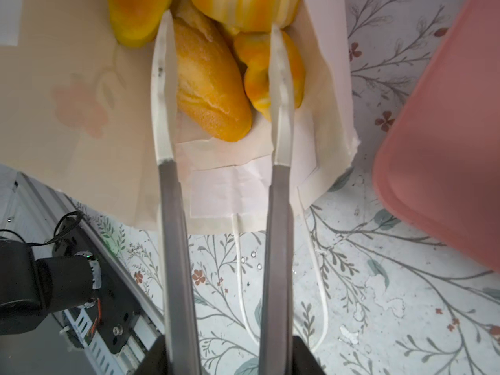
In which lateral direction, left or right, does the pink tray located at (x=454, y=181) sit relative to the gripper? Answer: right
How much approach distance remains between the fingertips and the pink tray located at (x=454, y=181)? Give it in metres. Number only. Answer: 0.098
